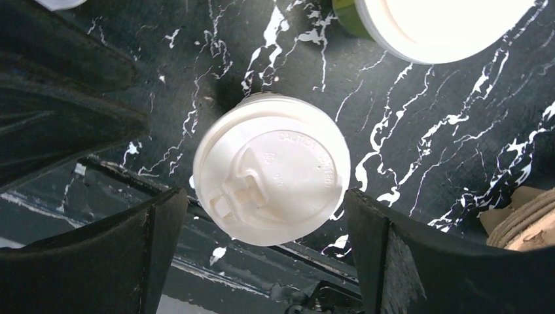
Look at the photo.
The cream cup located at (268, 177) less wide than 43 millimetres? Return JSON. Answer: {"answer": false}
What's the range from the camera to the green-sided cup located at (426, 22) (millimeters)? Return JSON. Answer: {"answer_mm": 131}
What's the camera's distance to the brown pulp cup carrier (millimeters)? Return JSON. Answer: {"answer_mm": 263}
